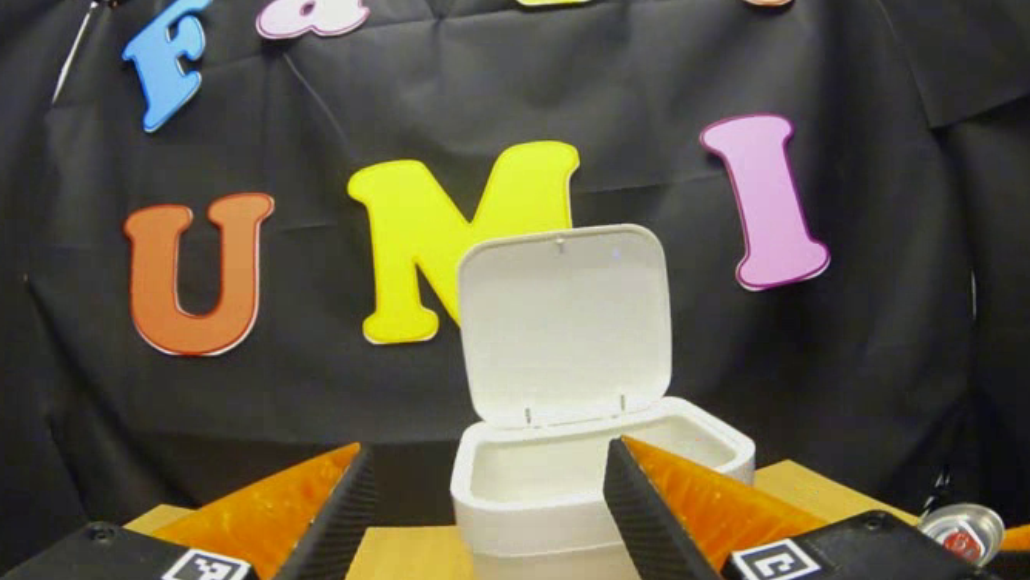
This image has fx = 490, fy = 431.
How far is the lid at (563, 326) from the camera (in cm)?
43.1
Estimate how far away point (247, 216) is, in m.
0.695
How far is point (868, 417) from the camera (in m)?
0.604
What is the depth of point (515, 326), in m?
0.412
